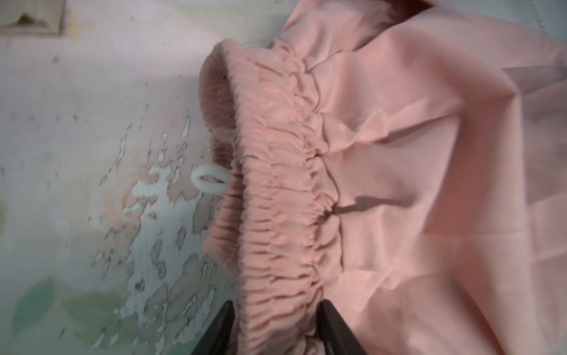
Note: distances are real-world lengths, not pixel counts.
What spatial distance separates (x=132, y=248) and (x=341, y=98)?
0.544 ft

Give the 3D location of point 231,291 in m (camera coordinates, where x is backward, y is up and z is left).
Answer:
(-0.135, -0.062, 0.031)

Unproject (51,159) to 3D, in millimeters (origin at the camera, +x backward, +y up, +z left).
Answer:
(-124, 20, 140)

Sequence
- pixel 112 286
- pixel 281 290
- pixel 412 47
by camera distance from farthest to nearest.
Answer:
pixel 412 47, pixel 112 286, pixel 281 290

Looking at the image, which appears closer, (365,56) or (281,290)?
(281,290)

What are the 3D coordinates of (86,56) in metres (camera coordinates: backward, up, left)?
(-0.141, 0.090, 0.134)

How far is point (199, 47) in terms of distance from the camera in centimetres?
16.3

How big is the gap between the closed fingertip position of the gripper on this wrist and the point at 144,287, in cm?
8.6

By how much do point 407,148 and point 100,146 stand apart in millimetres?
206

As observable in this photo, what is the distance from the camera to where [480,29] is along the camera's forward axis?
0.15m

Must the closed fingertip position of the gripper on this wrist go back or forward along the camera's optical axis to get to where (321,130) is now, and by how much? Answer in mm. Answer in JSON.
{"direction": "forward", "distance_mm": 32}

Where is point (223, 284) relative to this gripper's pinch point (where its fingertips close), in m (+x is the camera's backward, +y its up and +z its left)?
(-0.040, -0.007, 0.035)

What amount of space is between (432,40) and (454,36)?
1.8 cm

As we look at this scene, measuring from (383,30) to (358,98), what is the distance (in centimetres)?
7.4

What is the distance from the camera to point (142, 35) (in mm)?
153

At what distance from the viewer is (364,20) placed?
0.528 ft

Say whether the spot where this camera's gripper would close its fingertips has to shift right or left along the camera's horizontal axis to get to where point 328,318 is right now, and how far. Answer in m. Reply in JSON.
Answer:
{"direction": "right", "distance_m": 0.021}

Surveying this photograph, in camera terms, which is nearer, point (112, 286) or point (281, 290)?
point (281, 290)

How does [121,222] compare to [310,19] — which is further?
[310,19]

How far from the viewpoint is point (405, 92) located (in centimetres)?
14.8

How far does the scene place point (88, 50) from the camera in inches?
5.58

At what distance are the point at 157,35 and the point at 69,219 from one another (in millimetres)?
138

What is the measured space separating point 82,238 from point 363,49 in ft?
0.74

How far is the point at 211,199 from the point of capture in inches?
5.63

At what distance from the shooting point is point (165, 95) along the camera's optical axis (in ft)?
0.49

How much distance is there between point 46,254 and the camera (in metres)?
0.12

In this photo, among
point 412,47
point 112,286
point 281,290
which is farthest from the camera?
point 412,47
